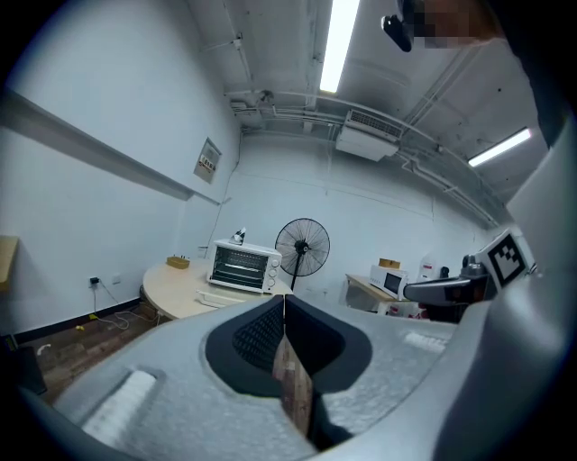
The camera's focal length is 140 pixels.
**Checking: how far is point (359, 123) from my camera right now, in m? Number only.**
1.56

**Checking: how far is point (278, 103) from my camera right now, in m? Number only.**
1.77

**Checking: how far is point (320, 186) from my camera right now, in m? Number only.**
2.33

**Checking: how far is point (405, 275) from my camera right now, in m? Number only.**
1.01

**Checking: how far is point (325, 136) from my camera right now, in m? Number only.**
2.31

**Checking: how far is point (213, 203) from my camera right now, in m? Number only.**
2.14

